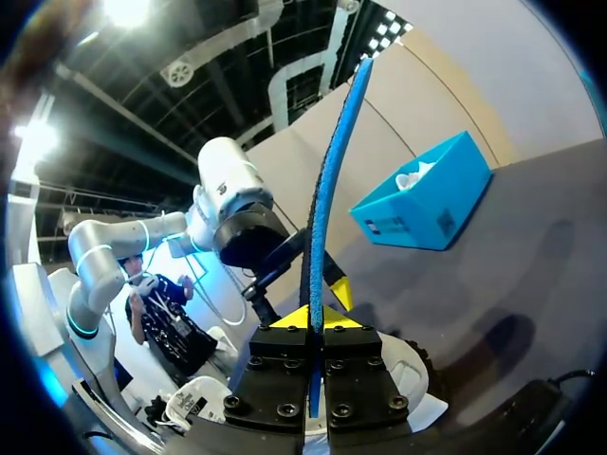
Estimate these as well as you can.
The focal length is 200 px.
how far is pixel (462, 287) from the insole @ (327, 190) in real life It's about 27 centimetres.
Guess how far pixel (220, 109) is from the lens. I'd estimate 383 centimetres.
What depth would a depth sensor at the camera report for the insole @ (327, 190)? About 9 centimetres.
Checking: how far is pixel (462, 287) from my camera right now? About 22 centimetres from the camera.
Who's farther from the camera here, pixel (420, 206) or pixel (413, 119)? Probably pixel (413, 119).
